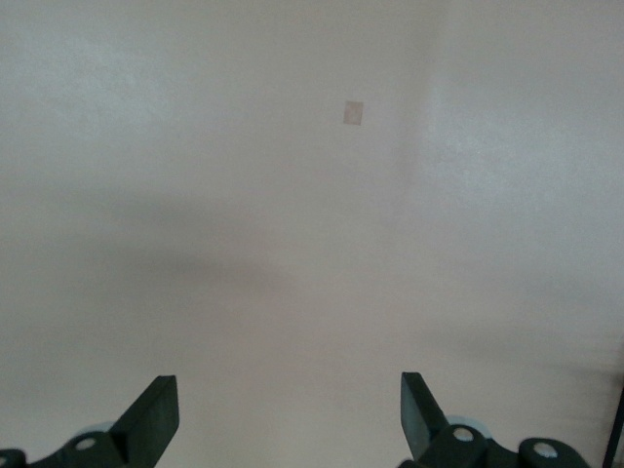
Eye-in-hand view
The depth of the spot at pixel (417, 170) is 50.6 cm.
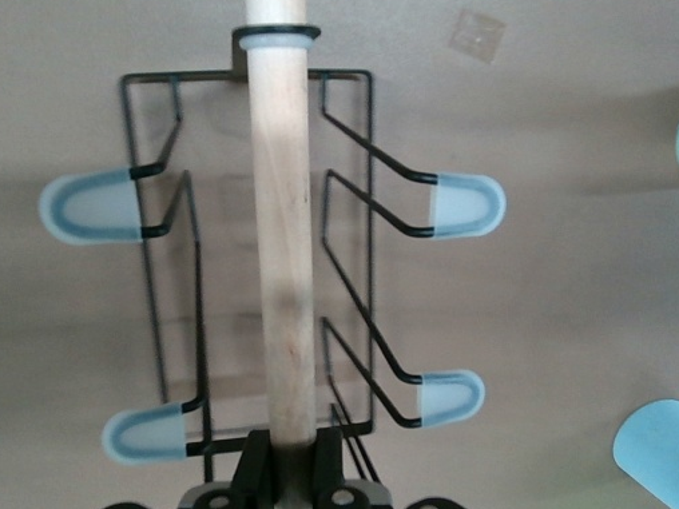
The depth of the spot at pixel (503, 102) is 31.9 cm.
